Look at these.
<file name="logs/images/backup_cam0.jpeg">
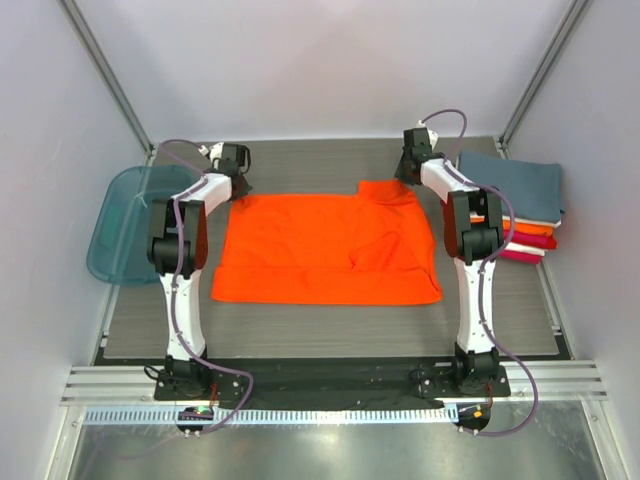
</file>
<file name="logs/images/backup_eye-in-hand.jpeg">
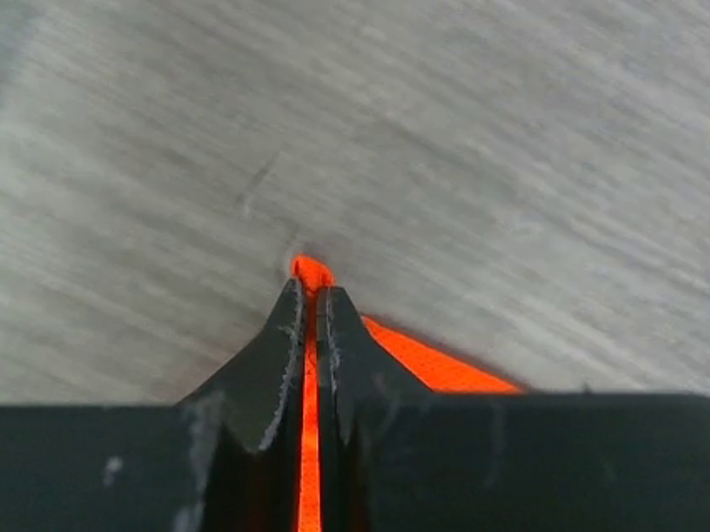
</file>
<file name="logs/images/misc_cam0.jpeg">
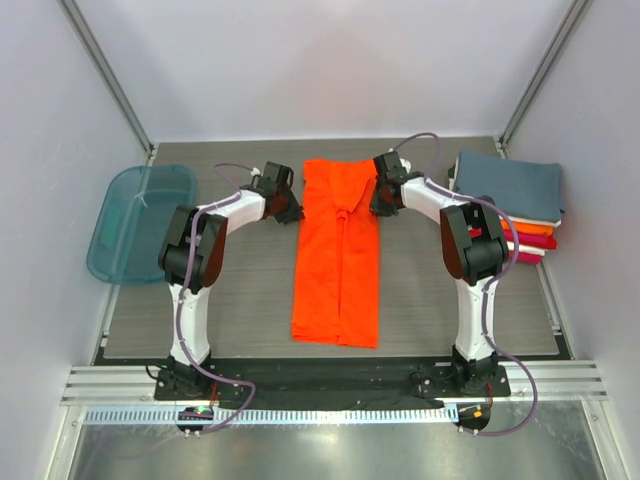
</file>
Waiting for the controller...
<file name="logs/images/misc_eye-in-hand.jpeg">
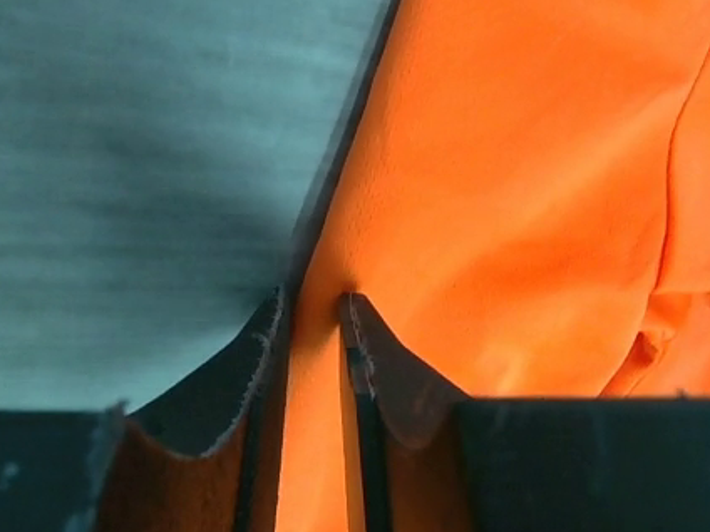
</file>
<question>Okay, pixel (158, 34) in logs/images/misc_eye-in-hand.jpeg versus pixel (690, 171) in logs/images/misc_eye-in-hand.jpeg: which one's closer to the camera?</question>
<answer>Pixel (158, 34) in logs/images/misc_eye-in-hand.jpeg</answer>
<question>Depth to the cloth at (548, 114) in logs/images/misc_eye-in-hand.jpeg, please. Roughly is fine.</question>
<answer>Approximately 16 centimetres</answer>
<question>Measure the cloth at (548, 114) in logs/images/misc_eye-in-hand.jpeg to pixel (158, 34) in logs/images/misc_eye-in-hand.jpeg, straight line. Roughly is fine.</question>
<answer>Approximately 10 centimetres</answer>
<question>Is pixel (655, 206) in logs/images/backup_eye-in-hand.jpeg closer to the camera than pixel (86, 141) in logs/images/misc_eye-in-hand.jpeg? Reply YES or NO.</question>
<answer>NO</answer>
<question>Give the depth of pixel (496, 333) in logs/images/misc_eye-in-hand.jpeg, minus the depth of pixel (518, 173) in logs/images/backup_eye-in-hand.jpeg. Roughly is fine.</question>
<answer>3 centimetres</answer>
